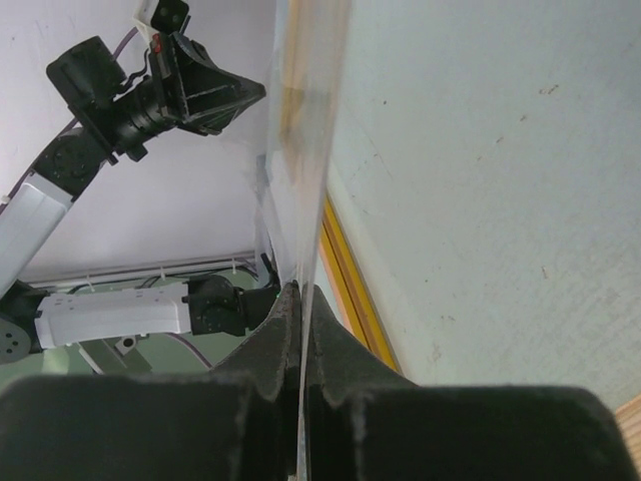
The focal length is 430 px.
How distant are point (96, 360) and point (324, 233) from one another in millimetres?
741

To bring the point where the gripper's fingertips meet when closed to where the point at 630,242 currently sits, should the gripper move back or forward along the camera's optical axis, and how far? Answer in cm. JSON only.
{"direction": "back", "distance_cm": 1.9}

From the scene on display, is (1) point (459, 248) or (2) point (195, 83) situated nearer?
(1) point (459, 248)

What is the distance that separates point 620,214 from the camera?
13.2cm

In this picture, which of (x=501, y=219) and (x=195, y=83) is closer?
(x=501, y=219)

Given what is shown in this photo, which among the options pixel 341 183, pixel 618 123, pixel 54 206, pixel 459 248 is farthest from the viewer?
pixel 54 206

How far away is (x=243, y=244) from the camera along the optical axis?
39.85 inches

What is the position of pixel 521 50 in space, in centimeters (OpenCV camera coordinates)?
(7.5, -7.1, 16.3)

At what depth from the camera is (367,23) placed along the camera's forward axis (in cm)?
29.2

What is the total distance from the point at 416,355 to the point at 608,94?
18.5cm

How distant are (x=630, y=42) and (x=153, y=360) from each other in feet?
3.982

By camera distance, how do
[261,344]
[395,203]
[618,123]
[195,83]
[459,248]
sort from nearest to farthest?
[261,344] < [618,123] < [459,248] < [395,203] < [195,83]

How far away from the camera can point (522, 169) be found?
169 mm

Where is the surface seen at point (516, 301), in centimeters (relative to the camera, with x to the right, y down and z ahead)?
(8.1, 2.5, 18.0)

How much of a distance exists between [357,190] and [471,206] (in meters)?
0.147

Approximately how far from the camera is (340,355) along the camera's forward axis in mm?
84

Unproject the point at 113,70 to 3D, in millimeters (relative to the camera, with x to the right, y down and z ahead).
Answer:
(-232, -190, 474)

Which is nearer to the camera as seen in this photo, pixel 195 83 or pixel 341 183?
pixel 341 183

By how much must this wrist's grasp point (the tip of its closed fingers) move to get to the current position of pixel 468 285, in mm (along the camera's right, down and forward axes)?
(78, 5, 63)

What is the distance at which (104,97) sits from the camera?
0.474 meters

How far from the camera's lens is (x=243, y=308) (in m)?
0.629

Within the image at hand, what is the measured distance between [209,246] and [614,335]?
0.915 meters

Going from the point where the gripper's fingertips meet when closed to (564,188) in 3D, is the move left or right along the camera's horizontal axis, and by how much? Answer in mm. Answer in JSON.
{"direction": "right", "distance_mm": 91}

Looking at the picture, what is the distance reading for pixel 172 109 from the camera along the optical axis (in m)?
0.443

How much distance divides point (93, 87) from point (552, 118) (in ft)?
1.556

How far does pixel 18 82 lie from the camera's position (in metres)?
0.615

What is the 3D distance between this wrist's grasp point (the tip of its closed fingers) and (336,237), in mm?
243
